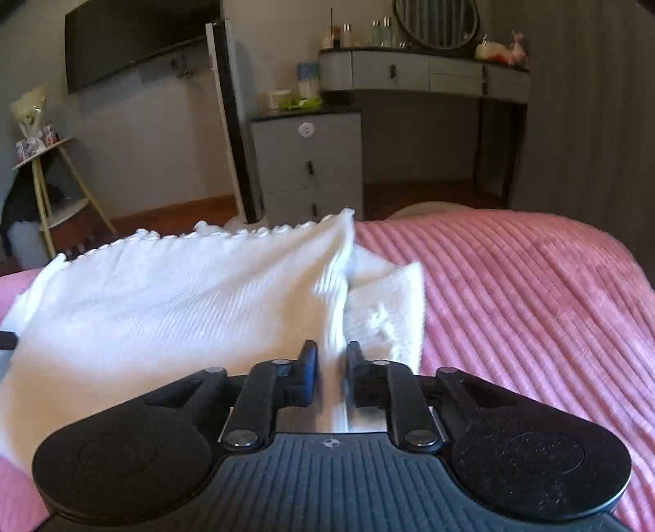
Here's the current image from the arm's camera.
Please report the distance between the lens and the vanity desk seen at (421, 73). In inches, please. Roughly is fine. 35 inches
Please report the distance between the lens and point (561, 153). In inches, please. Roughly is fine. 33 inches
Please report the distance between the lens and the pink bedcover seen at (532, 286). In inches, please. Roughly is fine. 8 inches
